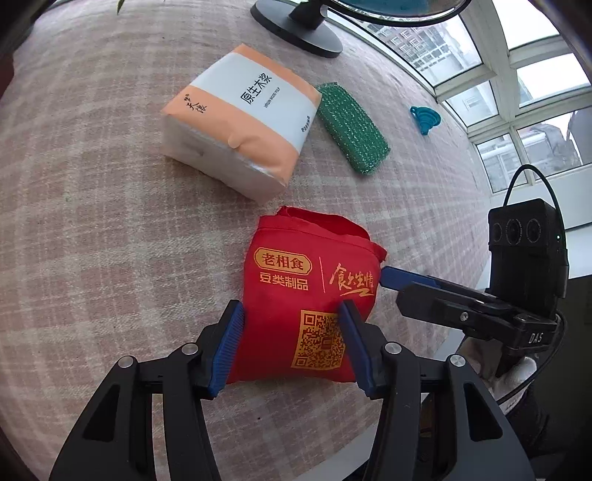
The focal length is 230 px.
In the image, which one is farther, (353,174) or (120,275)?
(353,174)

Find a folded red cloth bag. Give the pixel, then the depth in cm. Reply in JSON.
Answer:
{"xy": [306, 296], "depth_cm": 11.8}

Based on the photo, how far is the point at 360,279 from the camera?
13.6 centimetres

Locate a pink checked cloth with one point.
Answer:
[92, 221]

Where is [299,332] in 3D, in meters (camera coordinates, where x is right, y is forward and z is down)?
(0.004, 0.112, 0.045)

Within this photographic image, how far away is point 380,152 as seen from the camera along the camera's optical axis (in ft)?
0.78

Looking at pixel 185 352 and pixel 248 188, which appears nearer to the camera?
pixel 185 352

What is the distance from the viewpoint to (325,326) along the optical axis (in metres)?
0.12

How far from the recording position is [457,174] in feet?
1.69

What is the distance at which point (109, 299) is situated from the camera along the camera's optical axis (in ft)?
0.32

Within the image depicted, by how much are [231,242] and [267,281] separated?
0.04 meters

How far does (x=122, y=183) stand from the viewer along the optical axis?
0.11 meters

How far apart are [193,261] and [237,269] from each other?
2.9cm

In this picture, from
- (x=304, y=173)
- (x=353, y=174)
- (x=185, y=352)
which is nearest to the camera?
(x=185, y=352)

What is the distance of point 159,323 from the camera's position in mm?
111

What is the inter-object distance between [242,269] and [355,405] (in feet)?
0.57

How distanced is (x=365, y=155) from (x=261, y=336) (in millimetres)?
199

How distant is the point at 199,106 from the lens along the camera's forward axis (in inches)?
3.88

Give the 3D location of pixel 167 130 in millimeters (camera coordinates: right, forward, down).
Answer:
(-68, 100, -64)

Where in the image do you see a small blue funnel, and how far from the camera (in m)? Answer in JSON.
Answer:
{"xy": [425, 118], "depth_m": 0.374}
